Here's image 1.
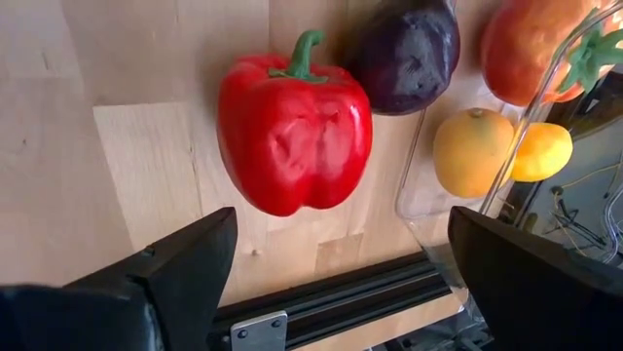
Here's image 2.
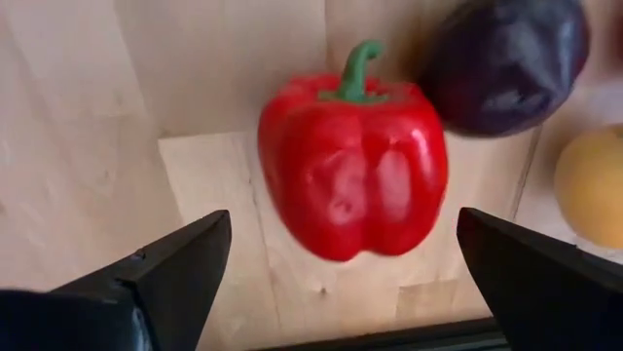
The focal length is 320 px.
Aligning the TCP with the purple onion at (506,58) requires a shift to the right.
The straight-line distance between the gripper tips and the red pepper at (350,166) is 2.2 centimeters.
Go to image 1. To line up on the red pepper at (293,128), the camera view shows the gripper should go up.
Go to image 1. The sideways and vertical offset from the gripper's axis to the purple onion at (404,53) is 3.8 centimeters to the right and 5.8 centimeters up.
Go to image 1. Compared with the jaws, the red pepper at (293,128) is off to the left.
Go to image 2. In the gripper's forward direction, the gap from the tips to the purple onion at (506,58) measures 3.4 centimeters.
